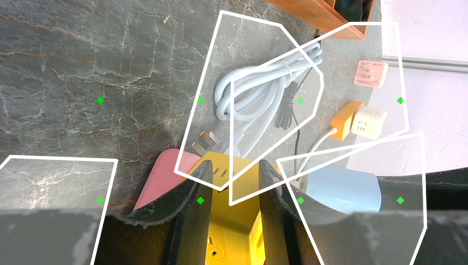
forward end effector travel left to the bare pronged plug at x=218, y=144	4 cm
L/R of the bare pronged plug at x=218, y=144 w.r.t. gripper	left
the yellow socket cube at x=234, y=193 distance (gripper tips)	2 cm
